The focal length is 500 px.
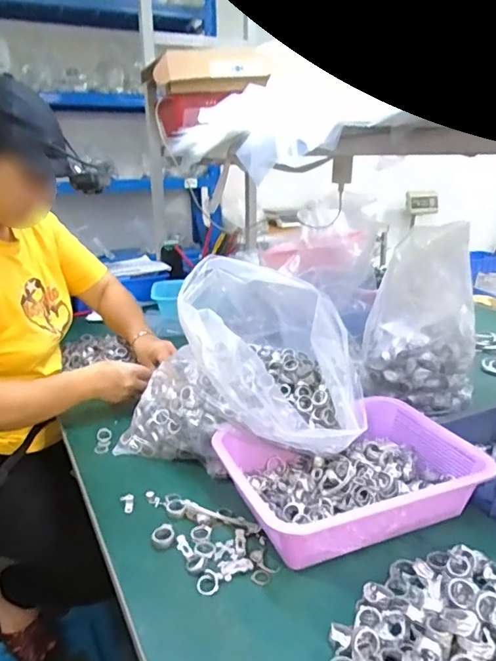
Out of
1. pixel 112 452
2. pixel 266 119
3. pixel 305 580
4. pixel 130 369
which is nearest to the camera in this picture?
pixel 305 580

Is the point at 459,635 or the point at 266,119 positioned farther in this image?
the point at 266,119

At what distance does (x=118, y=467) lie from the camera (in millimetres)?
718

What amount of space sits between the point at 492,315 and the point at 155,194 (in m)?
1.07

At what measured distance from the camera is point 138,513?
617mm

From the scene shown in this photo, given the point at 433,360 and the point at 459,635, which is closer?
the point at 459,635

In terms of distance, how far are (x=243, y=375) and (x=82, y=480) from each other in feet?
0.91

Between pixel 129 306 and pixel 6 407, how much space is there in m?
0.40

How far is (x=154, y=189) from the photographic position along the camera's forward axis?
1563 millimetres

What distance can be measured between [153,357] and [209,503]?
37.0cm

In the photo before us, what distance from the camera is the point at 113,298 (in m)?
1.09

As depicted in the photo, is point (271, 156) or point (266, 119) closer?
point (271, 156)

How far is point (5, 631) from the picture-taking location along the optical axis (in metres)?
1.02

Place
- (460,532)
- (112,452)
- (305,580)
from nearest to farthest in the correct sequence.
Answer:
(305,580) → (460,532) → (112,452)

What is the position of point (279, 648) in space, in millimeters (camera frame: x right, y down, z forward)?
(29, 286, 448)

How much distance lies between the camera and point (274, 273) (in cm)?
69.3

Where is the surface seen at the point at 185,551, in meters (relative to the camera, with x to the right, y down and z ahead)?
(-0.070, 0.247, 0.556)

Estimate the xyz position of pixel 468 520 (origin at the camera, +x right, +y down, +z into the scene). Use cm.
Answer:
(27.3, 23.6, 61.6)

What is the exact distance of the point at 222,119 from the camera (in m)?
1.05

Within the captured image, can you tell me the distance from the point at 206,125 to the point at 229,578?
0.90 metres

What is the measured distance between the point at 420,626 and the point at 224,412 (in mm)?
326

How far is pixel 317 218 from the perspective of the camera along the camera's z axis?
61.33 inches

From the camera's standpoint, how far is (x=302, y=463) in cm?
69.2
